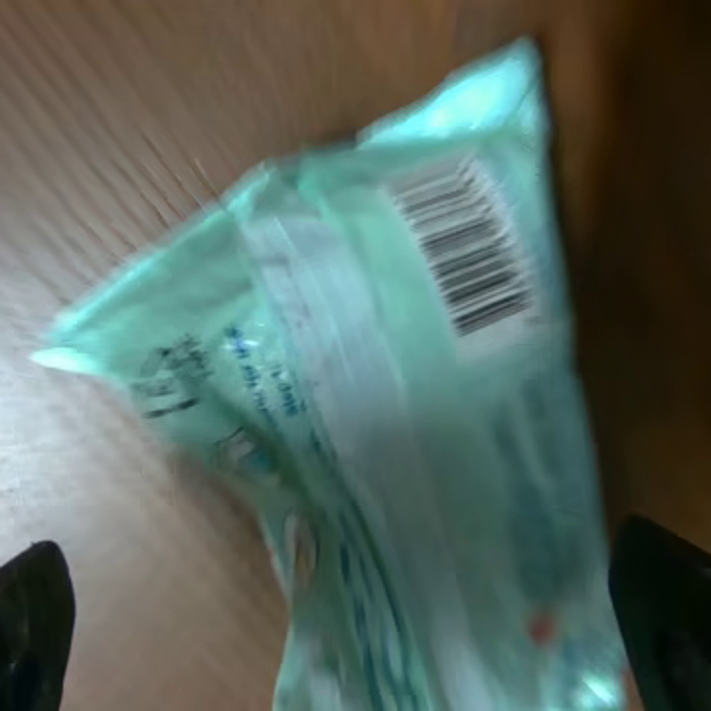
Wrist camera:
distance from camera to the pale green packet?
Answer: 11.2 centimeters.
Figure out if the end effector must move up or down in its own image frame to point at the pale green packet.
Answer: Up.
